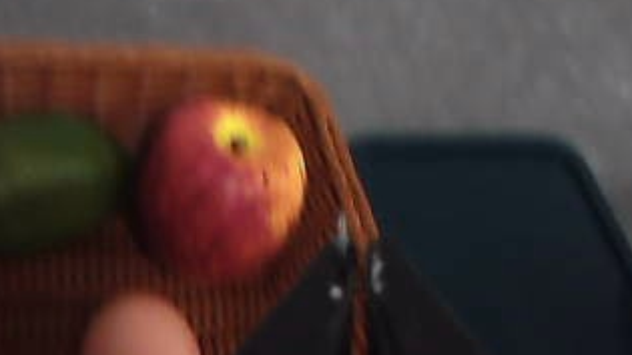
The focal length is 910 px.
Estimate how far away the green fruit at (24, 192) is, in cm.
35.9
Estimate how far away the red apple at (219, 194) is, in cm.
38.4
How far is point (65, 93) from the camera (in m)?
0.41
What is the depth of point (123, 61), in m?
0.41
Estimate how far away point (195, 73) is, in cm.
43.0
